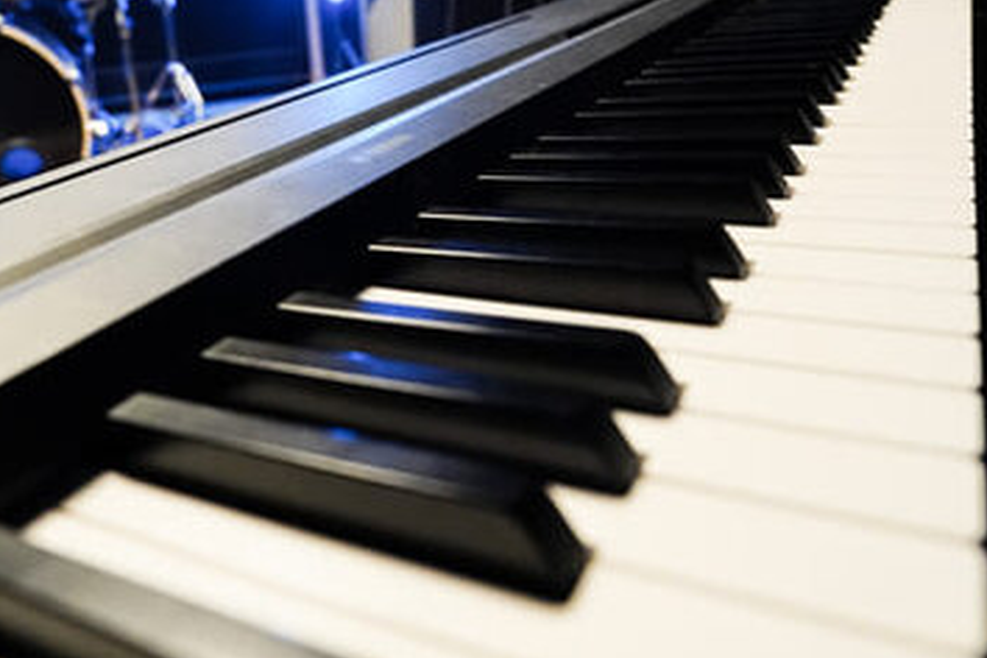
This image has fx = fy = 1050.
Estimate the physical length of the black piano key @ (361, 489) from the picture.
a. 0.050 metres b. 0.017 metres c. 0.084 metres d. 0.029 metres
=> c
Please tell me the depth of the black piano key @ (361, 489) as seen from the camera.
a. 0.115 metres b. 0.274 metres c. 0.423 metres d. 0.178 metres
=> d
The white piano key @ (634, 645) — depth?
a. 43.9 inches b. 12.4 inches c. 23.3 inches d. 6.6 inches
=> d
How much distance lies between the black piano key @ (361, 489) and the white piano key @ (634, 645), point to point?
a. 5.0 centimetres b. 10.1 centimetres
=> a
